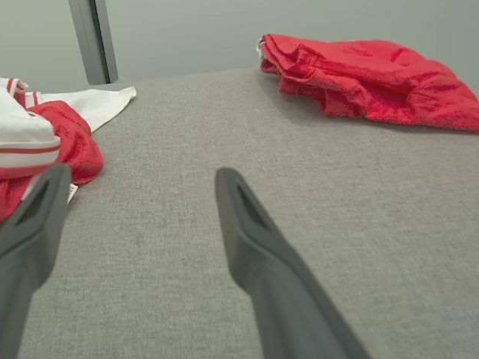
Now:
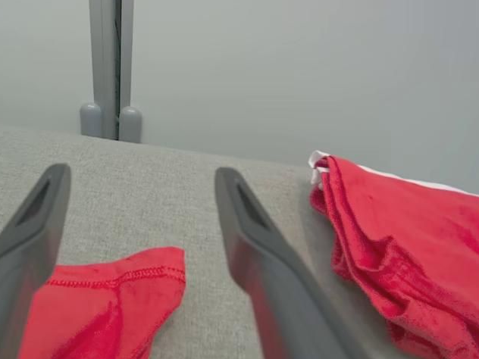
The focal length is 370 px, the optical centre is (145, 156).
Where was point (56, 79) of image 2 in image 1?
[53, 71]
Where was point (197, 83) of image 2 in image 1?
[168, 45]
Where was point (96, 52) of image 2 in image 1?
[81, 39]
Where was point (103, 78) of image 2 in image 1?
[91, 60]
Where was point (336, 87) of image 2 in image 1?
[278, 20]
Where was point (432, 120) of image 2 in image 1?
[361, 28]
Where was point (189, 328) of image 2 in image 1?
[194, 134]
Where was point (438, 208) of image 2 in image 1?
[344, 45]
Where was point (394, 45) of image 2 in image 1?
out of view
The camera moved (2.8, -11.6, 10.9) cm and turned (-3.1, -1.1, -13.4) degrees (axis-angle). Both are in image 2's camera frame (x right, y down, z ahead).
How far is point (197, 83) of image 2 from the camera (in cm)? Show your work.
Match in image 1: (168, 45)
Lens distortion: small
Without the rotation = (168, 45) rotated by (3.1, 1.1, 13.4) degrees = (204, 32)
Disparity in y = 32 - 83 = -51 px
Pixels from centre = 32 - 156 = -124 px
Depth = (focal length * move down - pixels from centre * move ahead) / disparity = (370 * (-11.6) - (-124) * 10.9) / (-51) = (-4292 - (-1351.6)) / (-51) = -2940.4 / (-51) = 57.7 cm
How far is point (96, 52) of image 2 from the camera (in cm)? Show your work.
Match in image 1: (81, 39)
Lens distortion: small
Without the rotation = (81, 39) rotated by (3.1, 1.1, 13.4) degrees = (119, 6)
Disparity in y = 6 - 52 = -46 px
Pixels from centre = 6 - 156 = -150 px
Depth = (focal length * move down - pixels from centre * move ahead) / disparity = (370 * (-11.6) - (-150) * 10.9) / (-46) = (-4292 - (-1635)) / (-46) = -2657 / (-46) = 57.8 cm
